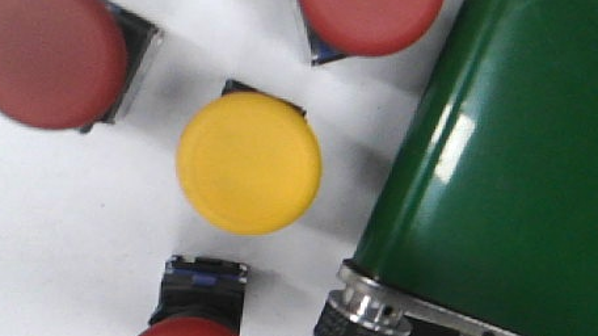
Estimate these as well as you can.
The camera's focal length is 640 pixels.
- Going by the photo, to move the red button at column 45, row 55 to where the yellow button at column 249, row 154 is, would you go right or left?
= right
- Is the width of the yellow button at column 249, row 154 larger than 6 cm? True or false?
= False.
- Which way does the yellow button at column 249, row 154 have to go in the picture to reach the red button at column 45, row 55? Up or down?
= up
